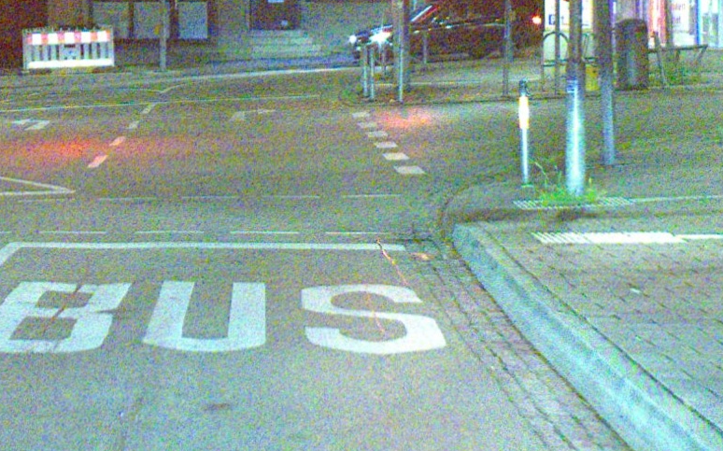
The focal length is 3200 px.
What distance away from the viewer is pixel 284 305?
57.1ft

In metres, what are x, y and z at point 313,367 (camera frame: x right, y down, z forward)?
(-0.22, 0.63, 14.39)

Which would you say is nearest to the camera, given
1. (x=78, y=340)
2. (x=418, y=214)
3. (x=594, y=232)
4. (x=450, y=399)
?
(x=450, y=399)

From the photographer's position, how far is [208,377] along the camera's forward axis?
1378cm

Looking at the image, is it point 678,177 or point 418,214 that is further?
point 678,177

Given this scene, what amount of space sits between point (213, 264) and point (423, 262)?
1.48 meters

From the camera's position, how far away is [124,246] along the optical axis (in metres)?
21.9

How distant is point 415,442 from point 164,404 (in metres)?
1.33

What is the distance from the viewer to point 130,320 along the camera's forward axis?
16493 mm

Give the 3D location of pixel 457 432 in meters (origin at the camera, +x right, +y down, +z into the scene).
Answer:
(0.36, 0.78, 12.20)

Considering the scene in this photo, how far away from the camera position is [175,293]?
17.9 m

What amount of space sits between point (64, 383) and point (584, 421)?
8.25ft

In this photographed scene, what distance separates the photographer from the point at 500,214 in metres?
24.7

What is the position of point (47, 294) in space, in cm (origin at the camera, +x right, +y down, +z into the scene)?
(-175, 39, 1785)

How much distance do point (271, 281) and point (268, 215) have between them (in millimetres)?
5924

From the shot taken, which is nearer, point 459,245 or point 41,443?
point 41,443

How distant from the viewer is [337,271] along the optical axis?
20.0 m

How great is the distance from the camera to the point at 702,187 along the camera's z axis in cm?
2667

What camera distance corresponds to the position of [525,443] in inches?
467

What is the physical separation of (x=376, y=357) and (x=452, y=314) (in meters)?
2.38

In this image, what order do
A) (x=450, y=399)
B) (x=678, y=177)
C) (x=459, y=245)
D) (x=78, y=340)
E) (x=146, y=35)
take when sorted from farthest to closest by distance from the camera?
1. (x=146, y=35)
2. (x=678, y=177)
3. (x=459, y=245)
4. (x=78, y=340)
5. (x=450, y=399)

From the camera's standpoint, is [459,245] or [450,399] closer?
[450,399]

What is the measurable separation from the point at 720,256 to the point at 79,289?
381cm
